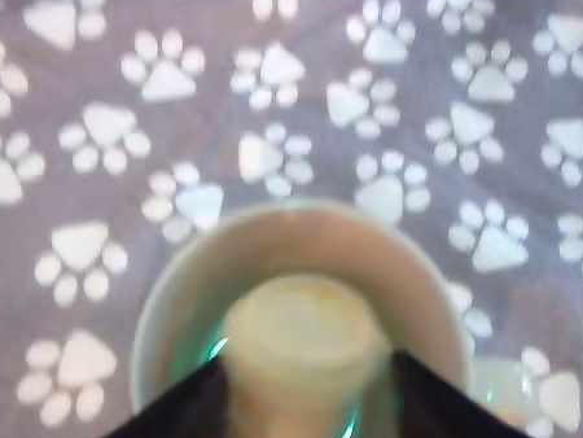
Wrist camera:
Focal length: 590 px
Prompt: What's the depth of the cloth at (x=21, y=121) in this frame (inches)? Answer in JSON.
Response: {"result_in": 9.4}

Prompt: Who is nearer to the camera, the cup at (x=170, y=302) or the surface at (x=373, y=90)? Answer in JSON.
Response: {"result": "cup at (x=170, y=302)"}

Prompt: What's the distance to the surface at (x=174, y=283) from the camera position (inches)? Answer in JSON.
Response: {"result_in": 5.6}

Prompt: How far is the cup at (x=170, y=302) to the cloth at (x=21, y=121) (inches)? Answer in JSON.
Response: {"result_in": 5.4}

